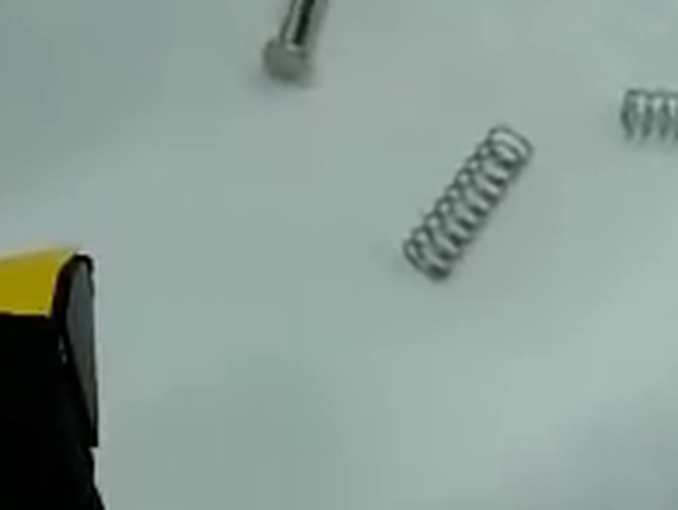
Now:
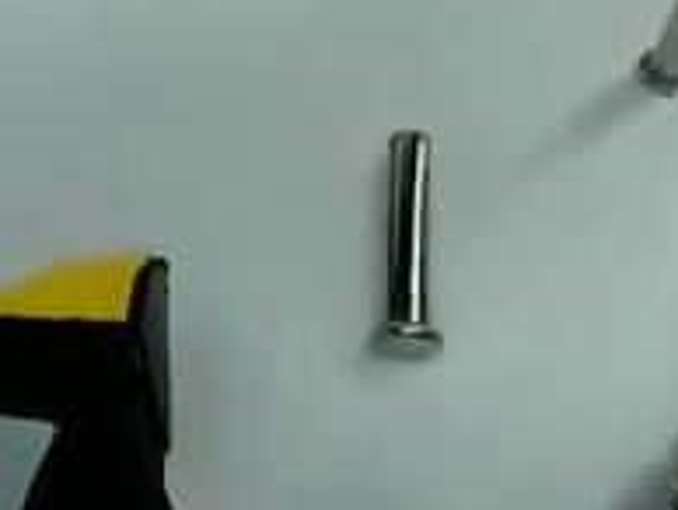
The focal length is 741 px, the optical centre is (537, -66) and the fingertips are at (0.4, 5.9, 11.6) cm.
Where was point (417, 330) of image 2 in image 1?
[299, 51]
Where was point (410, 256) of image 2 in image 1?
[305, 17]
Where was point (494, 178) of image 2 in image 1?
out of view
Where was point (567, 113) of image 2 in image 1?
out of view
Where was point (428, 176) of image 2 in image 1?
out of view
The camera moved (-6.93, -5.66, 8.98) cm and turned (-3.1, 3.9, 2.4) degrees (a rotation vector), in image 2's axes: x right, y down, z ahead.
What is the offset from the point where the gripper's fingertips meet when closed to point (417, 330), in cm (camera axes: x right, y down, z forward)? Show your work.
Match in image 1: (299, 51)
Lens distortion: too large to triangulate
Depth ≈ 14.4 cm
Right of the camera ≈ -2.6 cm
Down from the camera ≈ 8.6 cm
Offset = (right, down, depth) - fingertips = (-2.6, 8.6, 14.4) - (0.4, 5.9, 11.6) = (-3.0, 2.7, 2.8) cm
Between the fingers? no
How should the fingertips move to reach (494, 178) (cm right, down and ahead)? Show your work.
Match in image 1: out of view, so can't triangulate
Depth ≈ 19.3 cm
Right of the camera ≈ -1.2 cm
Down from the camera ≈ 6.6 cm
Offset = (right, down, depth) - fingertips = (-1.2, 6.6, 19.3) - (0.4, 5.9, 11.6) = (-1.6, 0.7, 7.7) cm
Between the fingers? no
